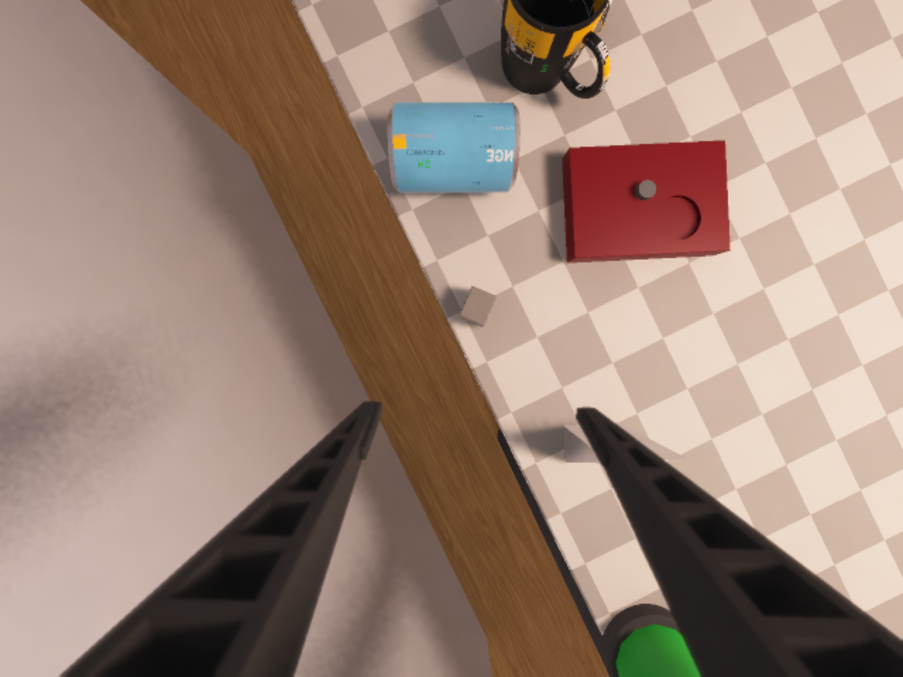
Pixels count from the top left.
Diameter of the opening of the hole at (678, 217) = 4.2 cm
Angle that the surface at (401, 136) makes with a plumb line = 82°
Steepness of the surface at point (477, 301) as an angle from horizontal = 0°
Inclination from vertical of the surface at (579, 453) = 0°
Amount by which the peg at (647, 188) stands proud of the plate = 0.8 cm
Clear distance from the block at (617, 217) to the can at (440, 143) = 5.3 cm
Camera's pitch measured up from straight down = 1°
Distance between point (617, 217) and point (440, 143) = 17.7 cm
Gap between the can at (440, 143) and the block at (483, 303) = 8.6 cm
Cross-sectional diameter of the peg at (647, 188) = 1.6 cm
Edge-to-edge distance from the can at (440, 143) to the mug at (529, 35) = 3.4 cm
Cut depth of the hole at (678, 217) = 0.6 cm
